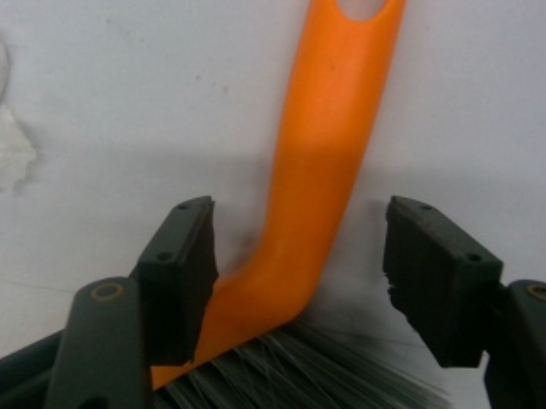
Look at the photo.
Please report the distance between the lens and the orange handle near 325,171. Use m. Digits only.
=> 0.099
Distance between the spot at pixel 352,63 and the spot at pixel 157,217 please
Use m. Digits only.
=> 0.072
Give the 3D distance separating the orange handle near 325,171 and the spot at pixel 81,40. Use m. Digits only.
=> 0.083
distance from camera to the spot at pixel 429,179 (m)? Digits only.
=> 0.110
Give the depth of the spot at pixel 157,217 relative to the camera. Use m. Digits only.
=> 0.116
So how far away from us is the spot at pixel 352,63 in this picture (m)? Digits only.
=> 0.095
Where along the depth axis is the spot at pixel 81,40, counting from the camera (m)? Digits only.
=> 0.110
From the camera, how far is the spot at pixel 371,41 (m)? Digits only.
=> 0.094
